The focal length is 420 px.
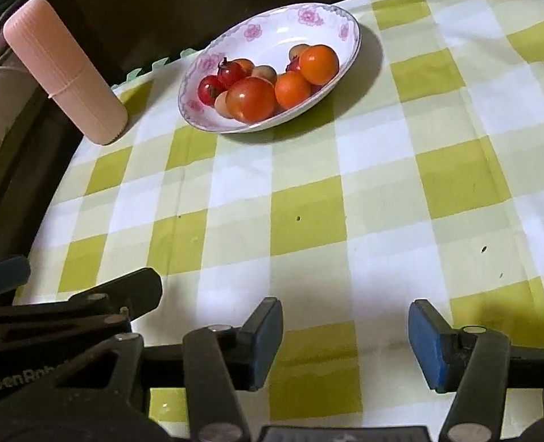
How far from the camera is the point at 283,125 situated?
0.37m

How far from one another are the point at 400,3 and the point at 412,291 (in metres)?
0.32

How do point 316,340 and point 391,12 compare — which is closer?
point 316,340

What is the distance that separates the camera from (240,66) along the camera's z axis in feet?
1.21

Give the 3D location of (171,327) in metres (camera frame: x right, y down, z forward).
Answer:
(-0.075, 0.077, 0.299)

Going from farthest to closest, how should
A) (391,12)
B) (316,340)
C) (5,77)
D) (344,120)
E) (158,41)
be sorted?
(158,41) > (5,77) > (391,12) > (344,120) > (316,340)

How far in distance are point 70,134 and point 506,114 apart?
1.708 feet

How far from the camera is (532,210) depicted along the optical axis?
0.23m

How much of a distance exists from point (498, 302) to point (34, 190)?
496 millimetres

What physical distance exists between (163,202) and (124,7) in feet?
0.94

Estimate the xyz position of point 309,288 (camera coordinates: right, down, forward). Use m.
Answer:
(0.024, 0.044, 0.273)

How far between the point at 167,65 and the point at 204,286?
33.6cm

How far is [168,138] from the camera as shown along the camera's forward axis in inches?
16.89

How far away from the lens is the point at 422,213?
265 millimetres

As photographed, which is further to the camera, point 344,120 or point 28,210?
point 28,210

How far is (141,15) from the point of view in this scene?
18.89 inches

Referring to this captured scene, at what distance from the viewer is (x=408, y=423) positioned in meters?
0.20

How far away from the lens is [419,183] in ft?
0.91

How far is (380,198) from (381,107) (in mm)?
91

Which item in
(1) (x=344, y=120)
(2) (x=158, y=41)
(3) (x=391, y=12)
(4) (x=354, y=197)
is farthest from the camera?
(2) (x=158, y=41)

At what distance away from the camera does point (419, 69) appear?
0.34 metres

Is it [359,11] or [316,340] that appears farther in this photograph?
[359,11]

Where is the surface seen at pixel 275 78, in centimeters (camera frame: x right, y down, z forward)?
(0.0, -12.9, 37.2)
